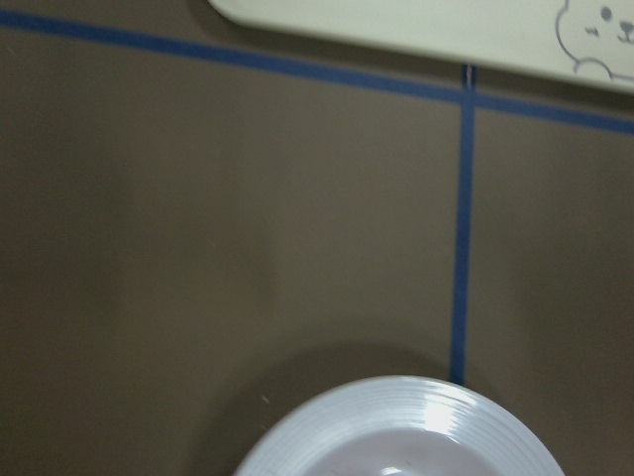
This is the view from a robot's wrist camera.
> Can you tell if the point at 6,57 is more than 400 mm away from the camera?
nope
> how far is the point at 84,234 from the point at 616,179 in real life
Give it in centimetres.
Close to 37.4 cm.
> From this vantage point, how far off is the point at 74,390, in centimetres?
Looks like 28.5 cm.
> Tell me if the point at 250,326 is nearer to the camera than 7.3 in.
nope
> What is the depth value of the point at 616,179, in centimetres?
It's about 33.6 cm away.
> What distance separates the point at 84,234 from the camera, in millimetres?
The point at 84,234 sits about 299 mm away.
